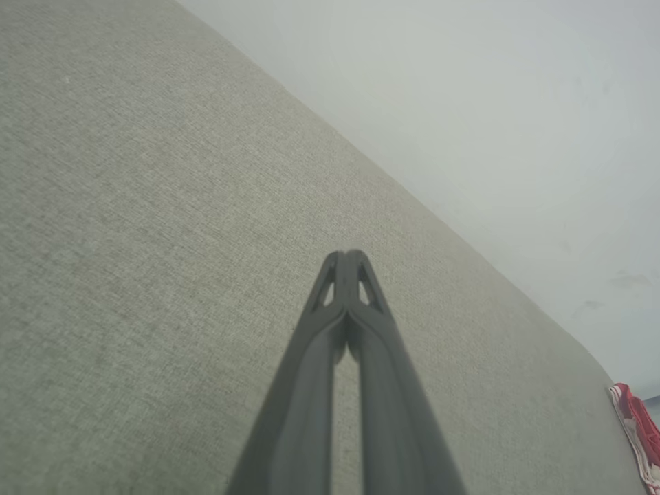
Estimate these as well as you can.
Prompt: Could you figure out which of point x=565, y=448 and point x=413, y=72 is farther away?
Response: Point x=413, y=72

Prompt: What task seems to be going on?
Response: No clear task is visible; the empty gripper is just held over a fabric-covered surface.

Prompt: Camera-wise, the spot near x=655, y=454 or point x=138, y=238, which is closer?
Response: Point x=138, y=238

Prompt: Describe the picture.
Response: A grey gripper points out over a plain greyish-beige woven surface beside a pale wall, with some red and white fabric-like material at the edge.

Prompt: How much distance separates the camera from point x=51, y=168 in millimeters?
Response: 184 mm

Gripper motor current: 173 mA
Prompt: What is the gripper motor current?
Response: 173 mA

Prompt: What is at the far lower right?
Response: Red and white fabric-like material

